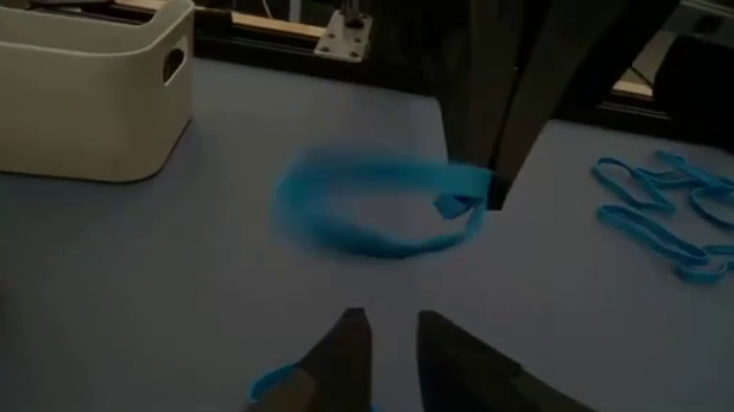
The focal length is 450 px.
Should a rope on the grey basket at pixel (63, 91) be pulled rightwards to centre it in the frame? yes
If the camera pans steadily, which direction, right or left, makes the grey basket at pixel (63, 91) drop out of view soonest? right
